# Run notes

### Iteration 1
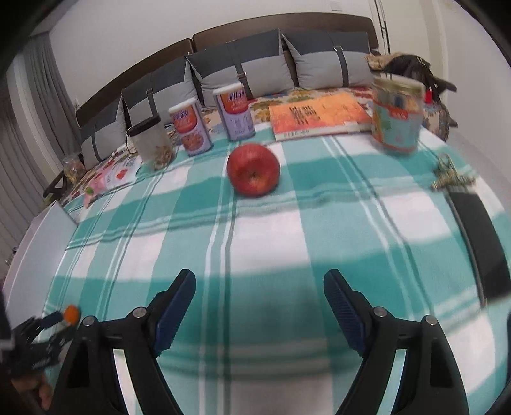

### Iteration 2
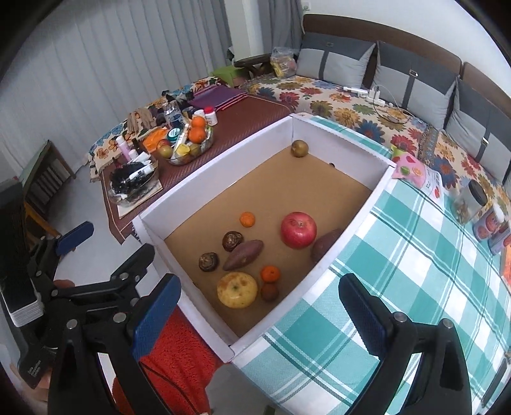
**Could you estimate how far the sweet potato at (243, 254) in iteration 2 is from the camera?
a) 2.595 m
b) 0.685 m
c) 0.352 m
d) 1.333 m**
c)

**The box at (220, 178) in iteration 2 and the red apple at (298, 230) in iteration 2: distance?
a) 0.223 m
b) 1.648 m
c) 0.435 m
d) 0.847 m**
a)

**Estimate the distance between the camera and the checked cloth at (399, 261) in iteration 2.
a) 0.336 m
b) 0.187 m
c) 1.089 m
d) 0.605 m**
a)

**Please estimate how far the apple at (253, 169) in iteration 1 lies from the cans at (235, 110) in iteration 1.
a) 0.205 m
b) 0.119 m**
a)

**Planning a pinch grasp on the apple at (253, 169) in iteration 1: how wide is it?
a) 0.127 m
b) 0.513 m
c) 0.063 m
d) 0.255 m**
c)

